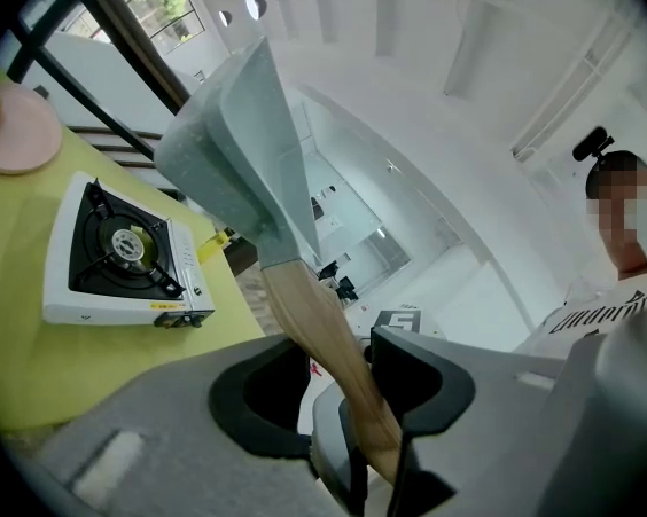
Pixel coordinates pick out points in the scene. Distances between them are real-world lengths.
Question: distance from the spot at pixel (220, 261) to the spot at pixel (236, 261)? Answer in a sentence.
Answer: I get 0.86 m.

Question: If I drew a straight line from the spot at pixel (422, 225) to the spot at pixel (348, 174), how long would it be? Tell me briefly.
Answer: Approximately 1.92 m.

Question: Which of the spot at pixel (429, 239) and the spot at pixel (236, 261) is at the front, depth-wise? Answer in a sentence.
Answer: The nearer one is the spot at pixel (236, 261).

